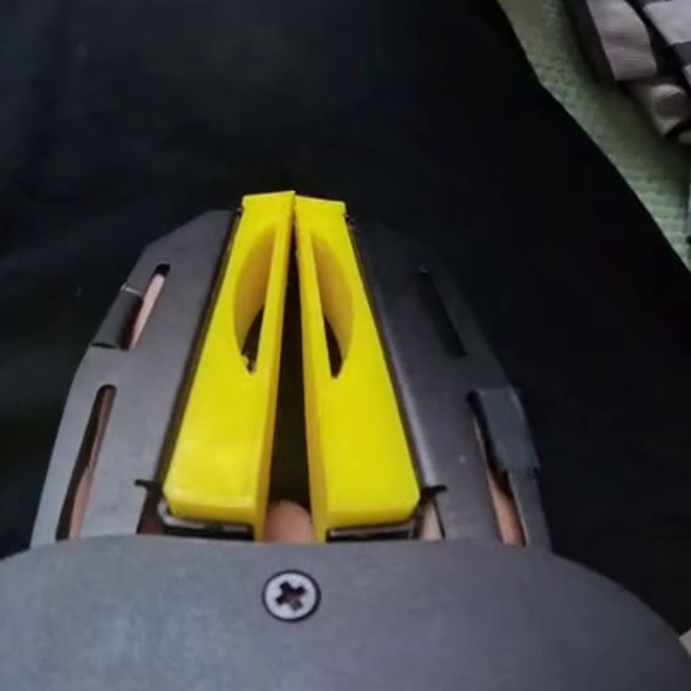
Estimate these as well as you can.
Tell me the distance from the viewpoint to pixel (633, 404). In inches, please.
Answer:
About 7.3 inches from the camera.
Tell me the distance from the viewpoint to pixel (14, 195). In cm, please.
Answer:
Close to 15.6 centimeters.
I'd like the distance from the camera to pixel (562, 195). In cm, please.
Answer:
Close to 18.9 centimeters.
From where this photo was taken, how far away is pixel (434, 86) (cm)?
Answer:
The depth is 18.6 centimeters.
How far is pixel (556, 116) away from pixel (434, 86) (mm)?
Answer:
Around 60 millimeters, point to point.
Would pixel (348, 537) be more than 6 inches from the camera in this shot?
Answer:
no
